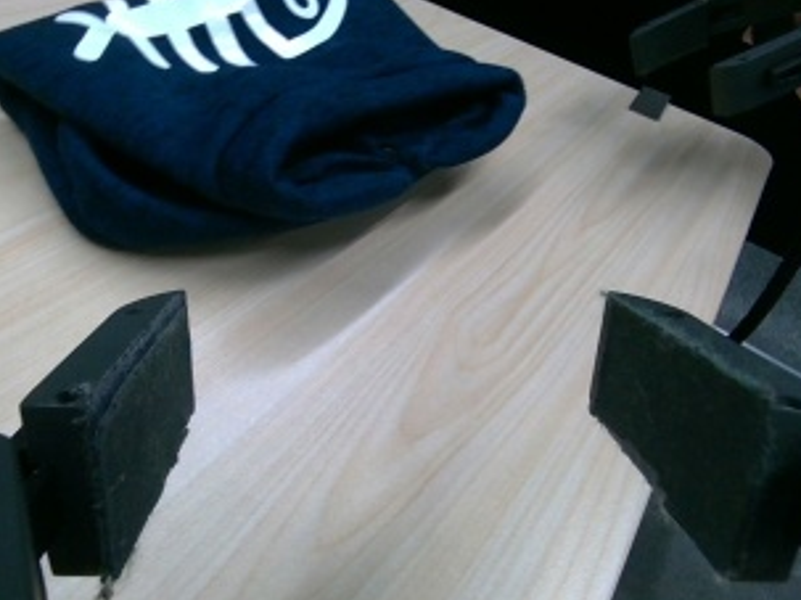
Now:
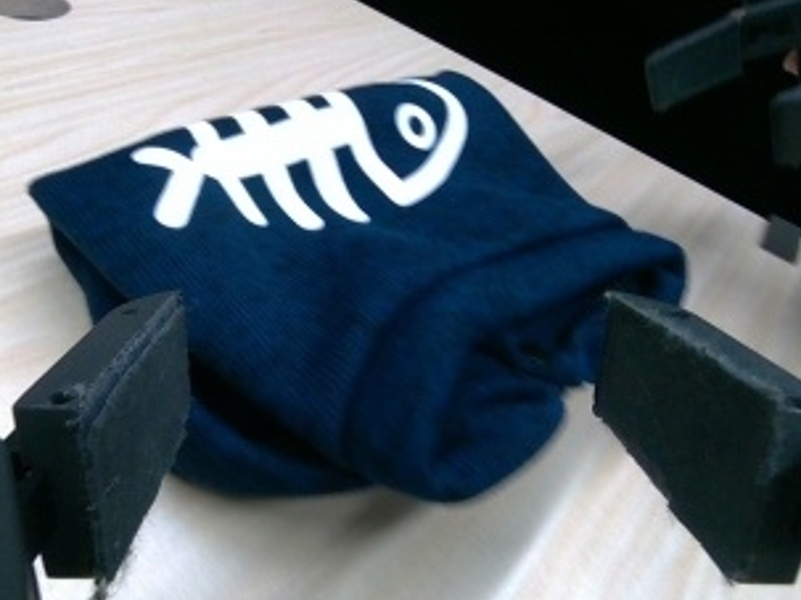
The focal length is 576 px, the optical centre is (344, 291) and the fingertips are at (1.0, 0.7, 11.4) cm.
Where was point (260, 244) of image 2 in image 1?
[162, 77]
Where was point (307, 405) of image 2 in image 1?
[190, 158]
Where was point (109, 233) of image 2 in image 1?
[35, 64]
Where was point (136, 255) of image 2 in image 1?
[57, 75]
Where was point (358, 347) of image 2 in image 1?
[230, 121]
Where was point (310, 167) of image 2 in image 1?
[208, 30]
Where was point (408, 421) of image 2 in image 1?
[259, 150]
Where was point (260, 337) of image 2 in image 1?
[156, 120]
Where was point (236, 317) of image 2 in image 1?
[138, 110]
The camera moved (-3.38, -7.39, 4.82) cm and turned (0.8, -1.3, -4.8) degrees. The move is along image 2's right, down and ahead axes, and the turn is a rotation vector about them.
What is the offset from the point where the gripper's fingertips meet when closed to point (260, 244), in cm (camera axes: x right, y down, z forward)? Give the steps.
In image 1: (162, 77)
Lens distortion: small
Without the rotation = (162, 77) rotated by (-0.8, 1.3, 4.8) degrees = (195, 74)
Parallax in y = 74 - 244 = -170 px
Pixels from centre = 74 - 291 = -217 px
Depth = (focal length * move down - pixels from centre * move ahead) / parallax = (576 * (-7.39) - (-217) * 4.82) / (-170) = (-4256.64 - (-1045.94)) / (-170) = -3210.7 / (-170) = 18.9 cm
Right of the camera = (x - centre x) * depth / focal length = (260 - 344) * 18.9 / 576 = -2.8 cm
Down from the camera = (y - centre y) * depth / focal length = (244 - 291) * 18.9 / 576 = -1.5 cm
From the fingertips = (right, down, depth) - fingertips = (-2.8, -1.5, 18.9) - (1.0, 0.7, 11.4) = (-3.8, -2.2, 7.5) cm
Between the fingers? no
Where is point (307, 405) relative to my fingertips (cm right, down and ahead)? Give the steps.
In image 1: (190, 158)
Lens distortion: small
Without the rotation = (190, 158) rotated by (-0.8, 1.3, 4.8) degrees = (216, 155)
Parallax in y = 155 - 405 = -250 px
Pixels from centre = 155 - 291 = -136 px
Depth = (focal length * move down - pixels from centre * move ahead) / parallax = (576 * (-7.39) - (-136) * 4.82) / (-250) = (-4256.64 - (-655.52)) / (-250) = -3601.12 / (-250) = 14.4 cm
Right of the camera = (x - centre x) * depth / focal length = (307 - 344) * 14.4 / 576 = -0.9 cm
Down from the camera = (y - centre y) * depth / focal length = (405 - 291) * 14.4 / 576 = 2.9 cm
From the fingertips = (right, down, depth) - fingertips = (-0.9, 2.9, 14.4) - (1.0, 0.7, 11.4) = (-1.9, 2.2, 3.0) cm
Between the fingers? no
